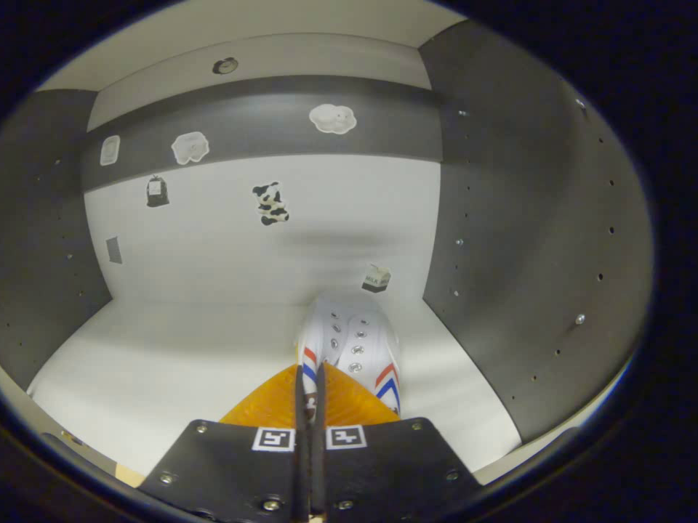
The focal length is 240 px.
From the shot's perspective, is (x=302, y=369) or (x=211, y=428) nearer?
(x=211, y=428)

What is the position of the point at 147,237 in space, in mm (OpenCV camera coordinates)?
(-246, -37, 209)

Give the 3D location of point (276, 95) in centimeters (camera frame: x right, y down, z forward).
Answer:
(-6.5, -20.0, 17.8)

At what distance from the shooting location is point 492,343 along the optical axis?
17.5 centimetres

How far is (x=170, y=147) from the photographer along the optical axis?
0.571ft

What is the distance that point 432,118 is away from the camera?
0.710 feet

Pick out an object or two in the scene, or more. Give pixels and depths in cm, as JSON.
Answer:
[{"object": "white shoe", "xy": [354, 345], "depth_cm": 15.9}, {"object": "compartment floor", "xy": [169, 370], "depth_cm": 14.9}]

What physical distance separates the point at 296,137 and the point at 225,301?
0.785 ft

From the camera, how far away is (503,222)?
0.544ft

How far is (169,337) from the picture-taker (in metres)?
0.191

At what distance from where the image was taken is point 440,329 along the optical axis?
255 millimetres

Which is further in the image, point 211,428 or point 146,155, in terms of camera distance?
point 146,155

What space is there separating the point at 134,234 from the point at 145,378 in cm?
20.3

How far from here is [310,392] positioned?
0.109 metres

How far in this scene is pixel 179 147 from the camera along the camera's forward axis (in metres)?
0.177

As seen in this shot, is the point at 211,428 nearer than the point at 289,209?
Yes

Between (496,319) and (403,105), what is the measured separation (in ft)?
0.867

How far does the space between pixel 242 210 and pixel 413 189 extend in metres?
0.192
